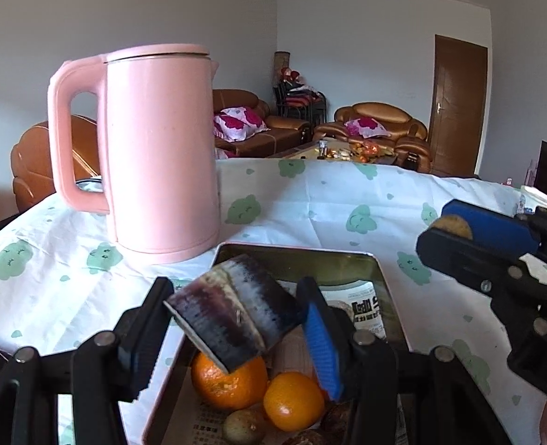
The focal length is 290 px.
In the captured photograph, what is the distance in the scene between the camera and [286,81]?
12.953 feet

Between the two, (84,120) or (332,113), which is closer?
(84,120)

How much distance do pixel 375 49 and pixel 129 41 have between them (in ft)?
11.152

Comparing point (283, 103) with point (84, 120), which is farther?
point (283, 103)

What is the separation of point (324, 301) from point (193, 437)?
12.6 centimetres

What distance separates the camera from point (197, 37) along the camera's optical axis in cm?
270.4

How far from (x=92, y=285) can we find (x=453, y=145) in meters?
4.618

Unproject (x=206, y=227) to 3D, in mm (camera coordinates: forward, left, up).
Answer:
(319, 77, -6)

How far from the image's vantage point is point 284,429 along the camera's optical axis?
136mm

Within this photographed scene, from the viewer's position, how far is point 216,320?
0.084 m

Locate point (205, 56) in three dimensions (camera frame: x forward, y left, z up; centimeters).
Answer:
(24.8, 6.5, 16.9)

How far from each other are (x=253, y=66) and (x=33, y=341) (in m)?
4.354

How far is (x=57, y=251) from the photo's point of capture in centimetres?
26.7

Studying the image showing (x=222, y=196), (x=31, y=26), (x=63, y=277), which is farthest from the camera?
(x=31, y=26)

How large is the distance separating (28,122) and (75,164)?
125.2 centimetres

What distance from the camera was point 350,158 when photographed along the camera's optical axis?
6.540ft

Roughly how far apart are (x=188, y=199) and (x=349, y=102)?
4366mm

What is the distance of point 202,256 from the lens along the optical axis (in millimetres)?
313

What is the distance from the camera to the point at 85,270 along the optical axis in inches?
10.15

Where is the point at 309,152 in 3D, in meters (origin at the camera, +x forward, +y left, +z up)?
(2.115, -0.280, 0.528)

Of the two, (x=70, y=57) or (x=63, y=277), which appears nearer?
(x=63, y=277)

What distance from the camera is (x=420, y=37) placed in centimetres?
313.4

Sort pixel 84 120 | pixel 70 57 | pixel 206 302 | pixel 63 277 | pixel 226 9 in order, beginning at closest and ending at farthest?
pixel 206 302 < pixel 63 277 < pixel 84 120 < pixel 70 57 < pixel 226 9
